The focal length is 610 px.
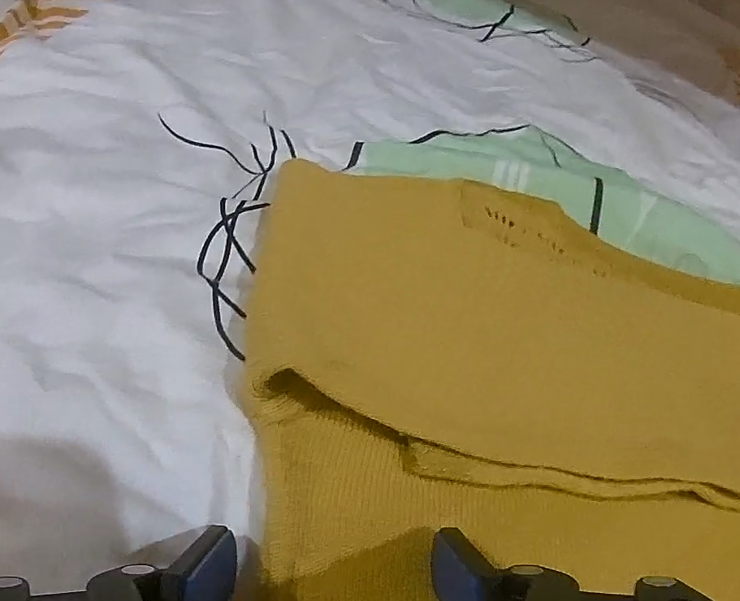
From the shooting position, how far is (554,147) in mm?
389

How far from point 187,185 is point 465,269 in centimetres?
12.5

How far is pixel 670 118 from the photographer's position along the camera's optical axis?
48.6 cm

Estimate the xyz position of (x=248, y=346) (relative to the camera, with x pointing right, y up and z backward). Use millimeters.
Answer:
(-37, -14, -183)

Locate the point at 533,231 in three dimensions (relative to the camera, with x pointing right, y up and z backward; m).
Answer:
(0.080, 0.035, -0.291)

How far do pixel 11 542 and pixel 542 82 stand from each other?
0.51 metres

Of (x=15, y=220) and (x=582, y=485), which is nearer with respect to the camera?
(x=582, y=485)

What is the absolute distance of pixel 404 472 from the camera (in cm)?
16.3

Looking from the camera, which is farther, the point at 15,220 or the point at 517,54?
the point at 517,54

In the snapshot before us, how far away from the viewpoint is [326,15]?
50.6cm

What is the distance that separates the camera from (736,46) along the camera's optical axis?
2.822 ft

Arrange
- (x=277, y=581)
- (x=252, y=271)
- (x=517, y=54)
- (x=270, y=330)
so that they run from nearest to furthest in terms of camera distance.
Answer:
(x=277, y=581)
(x=270, y=330)
(x=252, y=271)
(x=517, y=54)

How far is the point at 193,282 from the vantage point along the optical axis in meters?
0.21

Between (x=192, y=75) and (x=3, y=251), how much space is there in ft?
0.68

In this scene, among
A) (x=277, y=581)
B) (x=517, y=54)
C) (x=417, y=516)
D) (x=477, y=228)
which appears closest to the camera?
(x=277, y=581)

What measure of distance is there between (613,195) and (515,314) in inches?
5.02

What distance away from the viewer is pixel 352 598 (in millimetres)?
132

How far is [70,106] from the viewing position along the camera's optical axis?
299 mm

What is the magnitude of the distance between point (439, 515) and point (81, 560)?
0.09m

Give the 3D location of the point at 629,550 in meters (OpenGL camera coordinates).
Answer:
(0.079, -0.071, -0.157)

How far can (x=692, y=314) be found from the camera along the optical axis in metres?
0.26

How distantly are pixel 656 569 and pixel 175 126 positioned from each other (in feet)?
0.96

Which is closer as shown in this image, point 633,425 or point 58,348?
point 58,348
